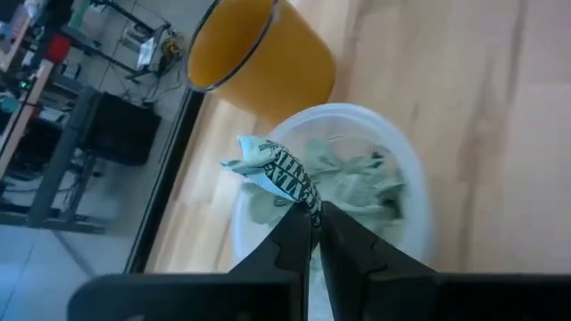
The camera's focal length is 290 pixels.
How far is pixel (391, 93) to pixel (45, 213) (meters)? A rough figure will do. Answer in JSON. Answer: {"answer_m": 3.07}
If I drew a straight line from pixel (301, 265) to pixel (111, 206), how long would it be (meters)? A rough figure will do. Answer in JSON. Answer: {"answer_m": 3.09}
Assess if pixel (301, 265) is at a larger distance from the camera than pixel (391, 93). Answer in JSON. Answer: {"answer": false}
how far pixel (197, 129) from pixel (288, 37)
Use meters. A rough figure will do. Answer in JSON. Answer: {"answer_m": 0.23}
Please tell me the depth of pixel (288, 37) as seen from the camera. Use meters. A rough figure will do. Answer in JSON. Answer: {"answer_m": 0.21}
